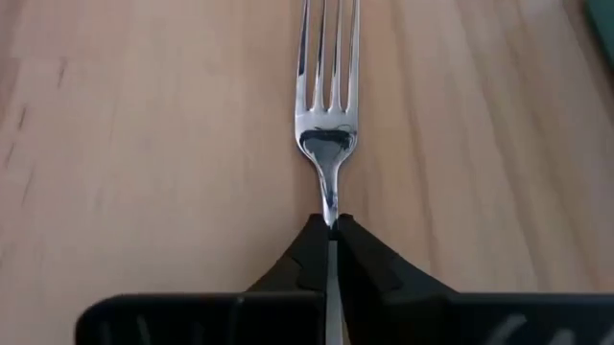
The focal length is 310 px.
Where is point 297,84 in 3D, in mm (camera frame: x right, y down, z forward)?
(-3, -35, 124)

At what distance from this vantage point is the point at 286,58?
0.426 feet

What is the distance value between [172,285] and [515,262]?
0.12 metres

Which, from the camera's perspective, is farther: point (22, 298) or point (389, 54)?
point (389, 54)

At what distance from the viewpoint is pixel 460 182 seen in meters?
0.12

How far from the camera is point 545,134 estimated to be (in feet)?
0.44

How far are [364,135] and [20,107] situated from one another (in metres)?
0.13

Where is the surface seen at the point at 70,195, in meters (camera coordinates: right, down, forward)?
(-0.079, 0.007, 0.104)

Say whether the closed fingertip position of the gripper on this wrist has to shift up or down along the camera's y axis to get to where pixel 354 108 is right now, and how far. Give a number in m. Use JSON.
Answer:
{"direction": "up", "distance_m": 0.044}

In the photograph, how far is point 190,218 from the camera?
0.11 metres

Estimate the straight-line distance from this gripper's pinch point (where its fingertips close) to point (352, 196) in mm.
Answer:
14

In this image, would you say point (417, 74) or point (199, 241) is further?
point (417, 74)

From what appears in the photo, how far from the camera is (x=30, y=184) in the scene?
104 millimetres

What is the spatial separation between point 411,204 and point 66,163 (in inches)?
4.89

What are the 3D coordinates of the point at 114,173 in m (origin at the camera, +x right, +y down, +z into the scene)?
(-0.066, 0.000, 0.108)

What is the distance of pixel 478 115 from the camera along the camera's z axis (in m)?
0.13

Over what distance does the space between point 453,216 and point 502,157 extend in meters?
0.04

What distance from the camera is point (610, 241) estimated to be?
122mm

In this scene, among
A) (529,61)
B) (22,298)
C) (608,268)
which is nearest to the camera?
(22,298)

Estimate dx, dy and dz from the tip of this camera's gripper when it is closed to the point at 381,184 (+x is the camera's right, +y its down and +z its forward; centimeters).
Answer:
(1.8, -1.4, 0.9)

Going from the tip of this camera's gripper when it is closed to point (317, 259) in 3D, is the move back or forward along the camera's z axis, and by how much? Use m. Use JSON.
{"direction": "back", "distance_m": 0.036}

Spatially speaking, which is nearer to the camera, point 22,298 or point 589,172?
point 22,298

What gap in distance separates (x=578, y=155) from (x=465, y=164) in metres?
0.05

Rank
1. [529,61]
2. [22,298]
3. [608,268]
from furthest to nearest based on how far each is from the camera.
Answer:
1. [529,61]
2. [608,268]
3. [22,298]

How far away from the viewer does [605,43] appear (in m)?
0.14

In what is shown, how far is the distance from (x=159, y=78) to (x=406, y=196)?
0.11m

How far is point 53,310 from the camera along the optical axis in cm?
9.4
